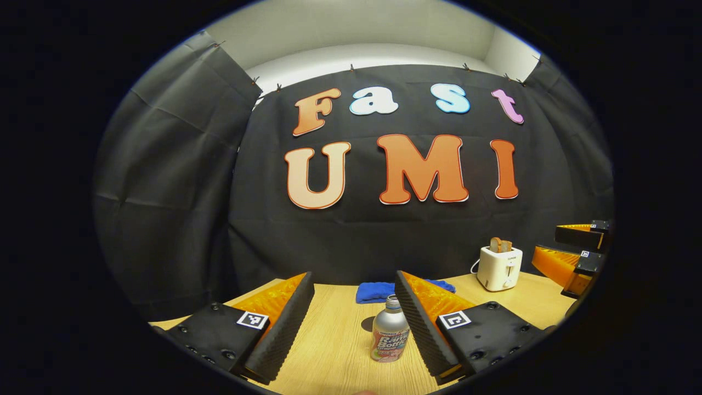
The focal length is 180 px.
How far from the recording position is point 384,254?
1.844 feet

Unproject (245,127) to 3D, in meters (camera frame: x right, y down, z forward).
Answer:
(-0.627, -0.492, 0.825)

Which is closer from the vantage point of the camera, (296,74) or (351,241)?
(351,241)

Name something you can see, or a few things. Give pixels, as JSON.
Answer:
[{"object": "water bottle", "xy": [389, 337]}, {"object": "table", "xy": [329, 351]}]

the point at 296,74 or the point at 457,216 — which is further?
the point at 296,74

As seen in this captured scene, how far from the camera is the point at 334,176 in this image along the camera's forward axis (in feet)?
2.061

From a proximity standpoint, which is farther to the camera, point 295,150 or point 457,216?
point 295,150

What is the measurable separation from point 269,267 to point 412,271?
56.3 centimetres

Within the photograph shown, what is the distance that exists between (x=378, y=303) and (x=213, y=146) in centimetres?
95.4

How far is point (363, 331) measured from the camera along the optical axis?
11.49 inches

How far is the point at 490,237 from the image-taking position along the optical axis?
52.1 centimetres

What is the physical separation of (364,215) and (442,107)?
635 mm

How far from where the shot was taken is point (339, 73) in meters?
0.812

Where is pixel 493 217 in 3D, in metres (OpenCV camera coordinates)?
(0.562, 0.077, 0.519)

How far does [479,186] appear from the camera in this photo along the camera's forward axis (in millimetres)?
529

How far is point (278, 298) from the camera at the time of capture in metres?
0.092

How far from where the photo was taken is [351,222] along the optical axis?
587 millimetres

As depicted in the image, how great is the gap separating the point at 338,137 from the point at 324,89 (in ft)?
1.443
